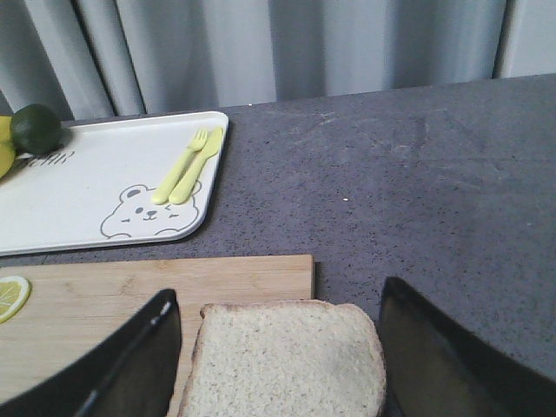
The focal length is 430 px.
Guess how far the spot at (552, 111) is from the lens. -> approx. 535mm
Quick sanity check: the spot at (235, 364) more than 180mm out from the camera? Return a boolean. -> true
Camera-to-spot at (475, 261) range? -> approx. 378mm
Would the spot at (518, 24) be more than 750mm from the camera in this shot? Return a boolean. -> false
Check if the spot at (102, 195) is closer to camera than the spot at (212, 25). Return a boolean. -> true
Distance of the spot at (168, 79) from the lens? -> approx. 693mm
